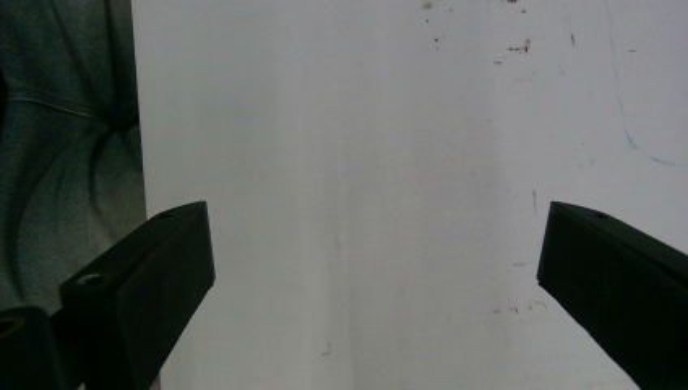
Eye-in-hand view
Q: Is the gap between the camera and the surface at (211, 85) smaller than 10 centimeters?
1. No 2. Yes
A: 1
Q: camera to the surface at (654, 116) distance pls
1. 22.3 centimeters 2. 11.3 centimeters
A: 1
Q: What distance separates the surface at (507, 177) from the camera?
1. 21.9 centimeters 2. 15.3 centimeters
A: 1
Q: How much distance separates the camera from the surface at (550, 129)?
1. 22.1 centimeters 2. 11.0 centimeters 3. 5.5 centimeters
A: 1
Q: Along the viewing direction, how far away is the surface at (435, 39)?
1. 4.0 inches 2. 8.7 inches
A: 2
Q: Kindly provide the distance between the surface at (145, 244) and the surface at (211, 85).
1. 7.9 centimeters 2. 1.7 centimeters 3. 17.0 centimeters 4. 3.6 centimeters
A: 3
